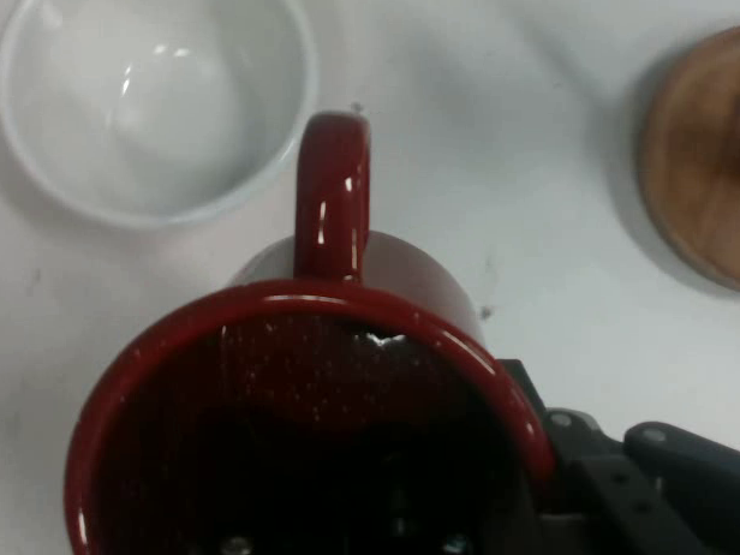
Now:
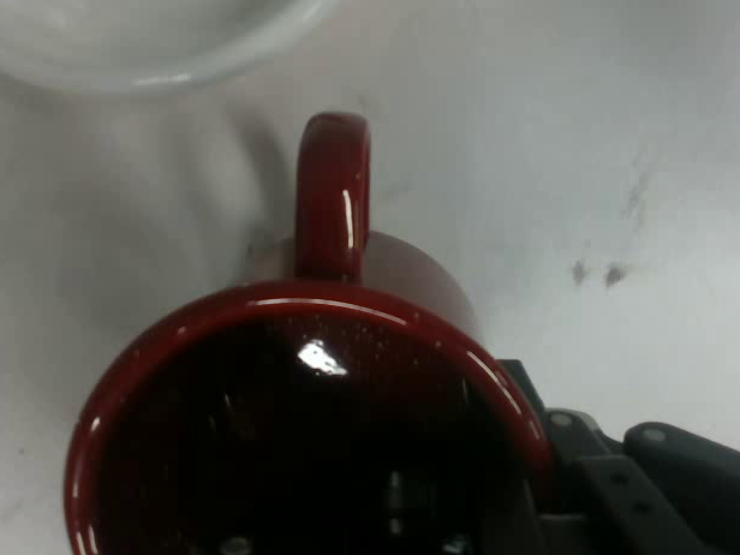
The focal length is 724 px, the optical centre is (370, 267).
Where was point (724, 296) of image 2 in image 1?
[555, 320]
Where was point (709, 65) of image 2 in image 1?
[518, 183]
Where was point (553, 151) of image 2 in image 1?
[434, 244]
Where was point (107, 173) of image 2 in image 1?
[153, 289]
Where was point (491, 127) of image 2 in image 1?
[394, 233]
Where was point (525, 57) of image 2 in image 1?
[408, 190]
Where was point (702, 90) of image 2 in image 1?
[517, 198]
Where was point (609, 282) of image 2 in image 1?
[484, 318]
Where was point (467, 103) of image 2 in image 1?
[377, 221]
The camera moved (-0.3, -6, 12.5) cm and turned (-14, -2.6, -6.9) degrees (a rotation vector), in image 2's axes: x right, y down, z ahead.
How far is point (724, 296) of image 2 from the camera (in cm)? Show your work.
Match in image 1: (555, 320)
Lens distortion: small
With the camera's turn undone = (555, 320) rotated by (14, 2.6, 6.9) degrees = (595, 166)
Parallax in y = 166 - 296 = -130 px
Pixels from centre = 166 - 267 = -101 px
Depth = (focal length × move down - pixels from centre × move ahead) / parallax = (724 × (-6) - (-101) × 12.5) / (-130) = (-4344 - (-1262.5)) / (-130) = -3081.5 / (-130) = 23.7 cm
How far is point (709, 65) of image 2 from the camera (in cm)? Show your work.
Match in image 1: (518, 183)
Lens distortion: small
With the camera's turn undone = (518, 183) rotated by (14, 2.6, 6.9) degrees = (583, 15)
Parallax in x = 583 - 709 = -126 px
Pixels from centre = 583 - 370 = 213 px
Depth = (focal length × move right - pixels from centre × move ahead) / parallax = (724 × (-0.3) - 213 × 12.5) / (-126) = (-217.2 - 2662.5) / (-126) = -2879.7 / (-126) = 22.9 cm
